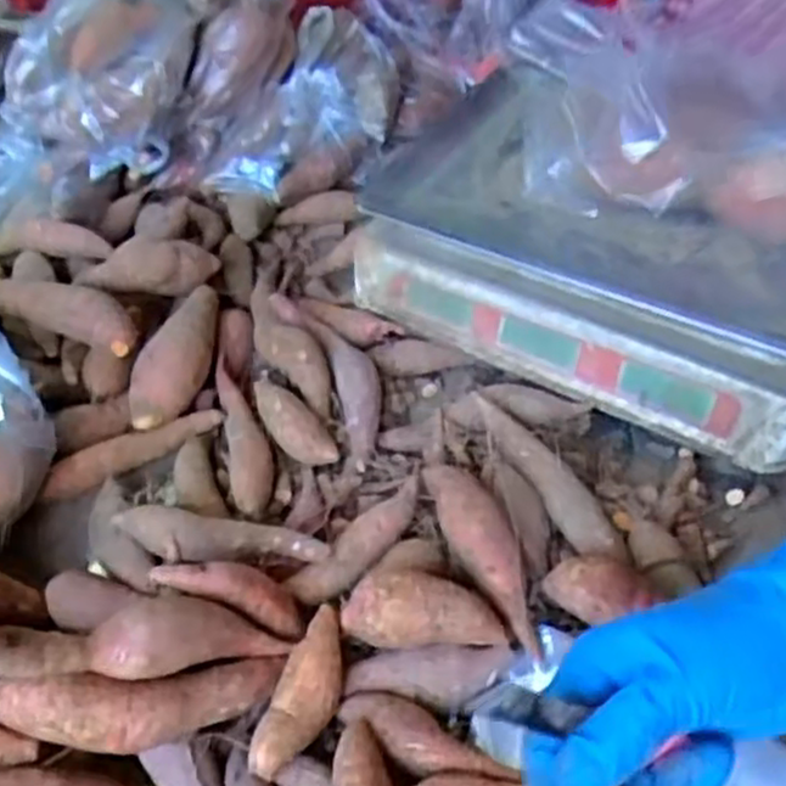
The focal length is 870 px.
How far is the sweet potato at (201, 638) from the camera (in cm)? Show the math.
Opposite edges: (90, 670), (274, 636)
Actual span ≈ 9.9 cm
Apparent span = sqrt((274 - 90)^2 + (670 - 636)^2) = 187 px
Depth = focal length * actual span / apparent span = 870 * 9.9 / 187 = 46.1 cm
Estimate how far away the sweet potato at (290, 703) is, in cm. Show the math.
Opposite edges: (336, 609), (259, 777)
Actual span ≈ 9.7 cm
Apparent span = sqrt((336 - 259)^2 + (777 - 609)^2) = 185 px
Depth = focal length * actual span / apparent span = 870 * 9.7 / 185 = 45.6 cm
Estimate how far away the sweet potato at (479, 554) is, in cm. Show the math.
Opposite edges: (446, 463), (533, 655)
Actual span ≈ 11.9 cm
Apparent span = sqrt((533 - 446)^2 + (655 - 463)^2) = 211 px
Depth = focal length * actual span / apparent span = 870 * 11.9 / 211 = 49.1 cm
